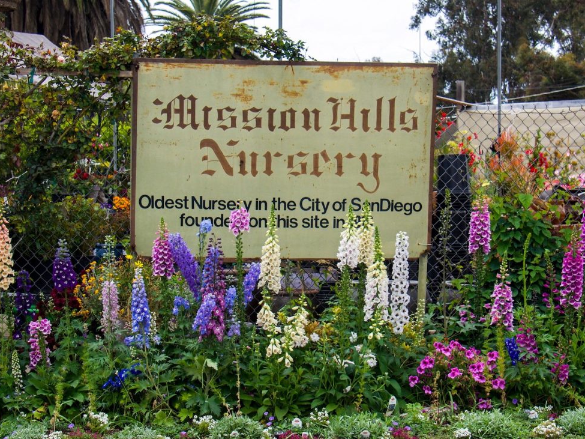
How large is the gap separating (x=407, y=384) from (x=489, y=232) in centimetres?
117

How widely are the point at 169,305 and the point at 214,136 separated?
140 cm

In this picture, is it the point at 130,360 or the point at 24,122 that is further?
the point at 24,122

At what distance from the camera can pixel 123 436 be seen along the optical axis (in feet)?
11.5

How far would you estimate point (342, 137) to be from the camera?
499 centimetres

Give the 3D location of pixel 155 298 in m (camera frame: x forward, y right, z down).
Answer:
(4.67, -0.92, 0.53)

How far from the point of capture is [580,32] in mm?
34982

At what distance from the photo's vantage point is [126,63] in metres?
5.17

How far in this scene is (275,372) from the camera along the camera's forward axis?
3.81 m

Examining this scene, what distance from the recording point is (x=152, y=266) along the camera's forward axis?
4.48 meters

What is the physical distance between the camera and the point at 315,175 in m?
4.99

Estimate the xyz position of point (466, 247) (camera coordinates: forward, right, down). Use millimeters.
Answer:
(6036, 1510, 240)

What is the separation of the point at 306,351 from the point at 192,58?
2517 millimetres

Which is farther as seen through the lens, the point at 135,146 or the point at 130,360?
the point at 135,146

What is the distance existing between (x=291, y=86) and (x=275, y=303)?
1791 millimetres

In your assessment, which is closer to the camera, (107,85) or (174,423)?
(174,423)

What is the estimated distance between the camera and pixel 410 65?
16.3 ft

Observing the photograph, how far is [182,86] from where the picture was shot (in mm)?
4974

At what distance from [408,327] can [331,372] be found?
26.7 inches

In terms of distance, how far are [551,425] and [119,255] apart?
12.9ft

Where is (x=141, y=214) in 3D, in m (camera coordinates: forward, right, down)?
(4.94, -1.07, -0.03)
